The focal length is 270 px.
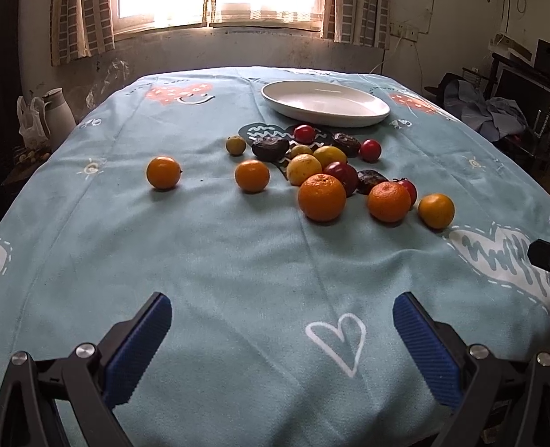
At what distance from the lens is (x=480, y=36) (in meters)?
1.012

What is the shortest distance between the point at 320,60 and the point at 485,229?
1.262 metres

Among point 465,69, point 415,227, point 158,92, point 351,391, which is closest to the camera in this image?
point 351,391

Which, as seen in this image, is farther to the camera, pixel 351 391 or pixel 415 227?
pixel 415 227

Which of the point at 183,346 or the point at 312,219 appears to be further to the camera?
the point at 312,219

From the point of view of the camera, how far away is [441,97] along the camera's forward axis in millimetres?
1118

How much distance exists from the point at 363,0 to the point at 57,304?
1354mm

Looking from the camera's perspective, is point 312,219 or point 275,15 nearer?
point 312,219

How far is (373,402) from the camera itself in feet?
0.395

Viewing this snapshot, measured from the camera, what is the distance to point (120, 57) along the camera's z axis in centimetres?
99.2

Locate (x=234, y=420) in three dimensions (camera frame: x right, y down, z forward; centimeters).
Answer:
(-2.2, 10.6, 11.7)

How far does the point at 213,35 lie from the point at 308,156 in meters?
1.145

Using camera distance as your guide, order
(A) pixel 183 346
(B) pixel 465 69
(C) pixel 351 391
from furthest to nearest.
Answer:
(B) pixel 465 69 > (A) pixel 183 346 > (C) pixel 351 391

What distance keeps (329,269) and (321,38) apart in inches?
51.98

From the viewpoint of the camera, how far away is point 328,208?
24.8cm

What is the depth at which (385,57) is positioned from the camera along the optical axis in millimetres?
1177

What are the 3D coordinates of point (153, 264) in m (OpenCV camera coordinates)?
(-0.100, 0.034, 0.207)

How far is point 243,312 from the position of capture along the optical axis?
0.180m

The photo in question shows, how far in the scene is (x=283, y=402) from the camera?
124 mm

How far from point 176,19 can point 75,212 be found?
3.846 ft

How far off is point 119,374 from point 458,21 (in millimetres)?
1919

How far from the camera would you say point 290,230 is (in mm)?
251

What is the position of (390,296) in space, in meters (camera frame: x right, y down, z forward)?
(0.089, 0.057, 0.192)
